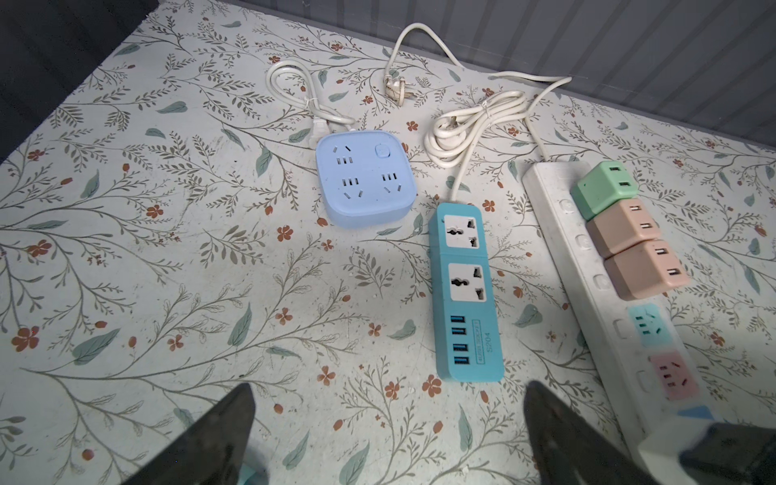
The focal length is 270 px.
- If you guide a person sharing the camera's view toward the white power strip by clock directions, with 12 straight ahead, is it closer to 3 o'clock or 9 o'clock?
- 3 o'clock
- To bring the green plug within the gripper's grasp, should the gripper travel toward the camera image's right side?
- Yes
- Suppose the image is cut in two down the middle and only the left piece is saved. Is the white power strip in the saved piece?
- No
